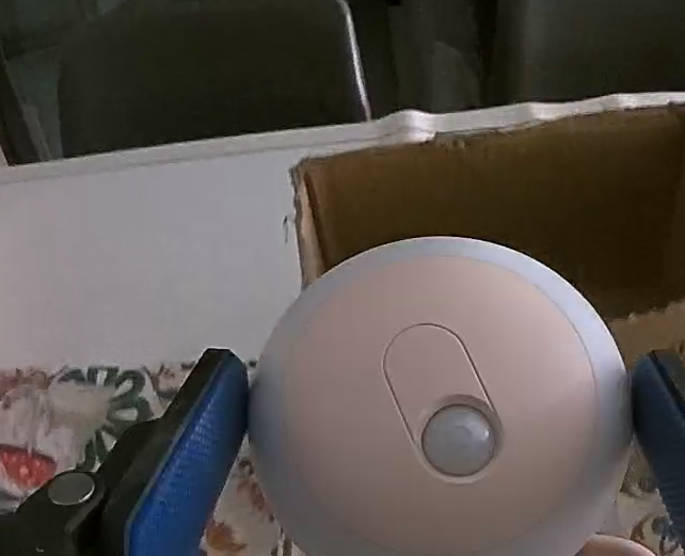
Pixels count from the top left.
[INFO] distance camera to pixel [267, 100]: 68.4 cm.
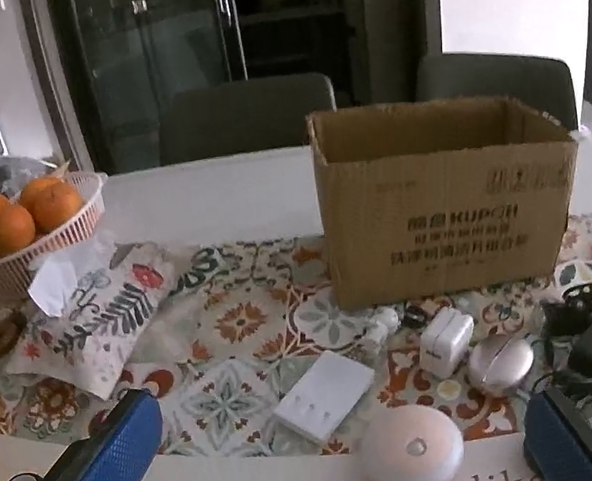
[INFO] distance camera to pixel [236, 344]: 40.7 cm.
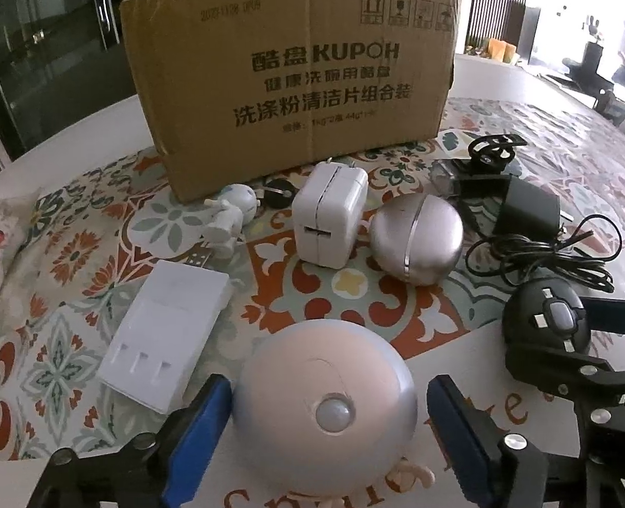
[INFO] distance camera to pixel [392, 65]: 19.3 cm.
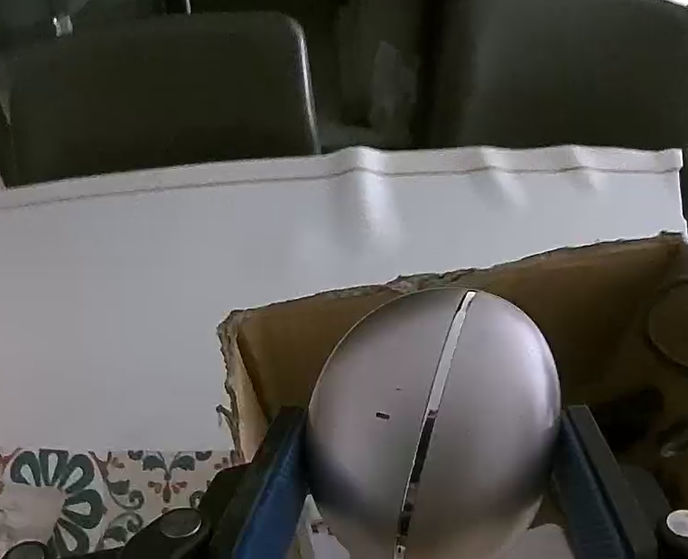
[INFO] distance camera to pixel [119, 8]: 127.2 cm.
